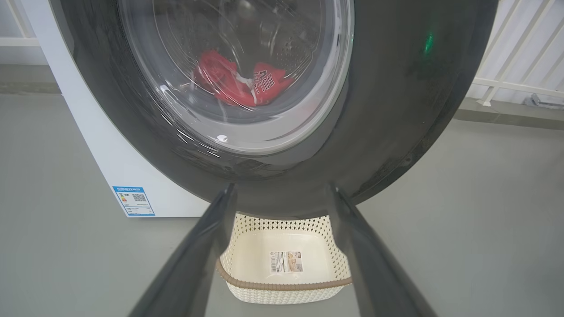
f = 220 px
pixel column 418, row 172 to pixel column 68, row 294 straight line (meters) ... 1.152
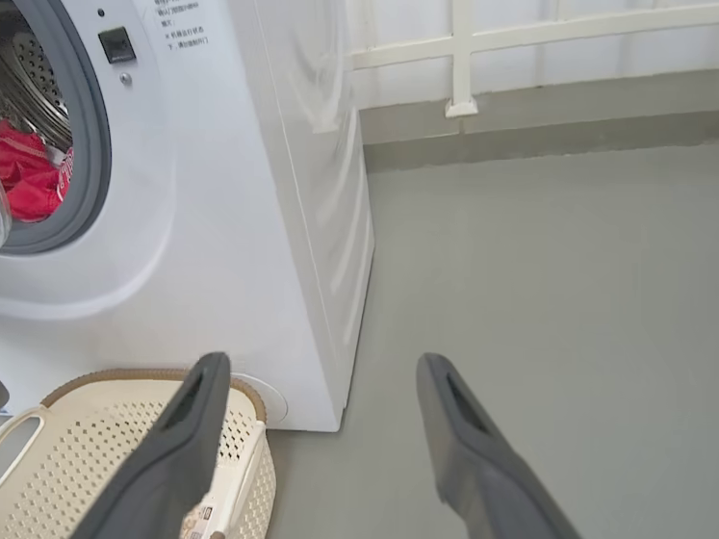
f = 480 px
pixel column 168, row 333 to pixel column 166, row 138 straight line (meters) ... 0.214
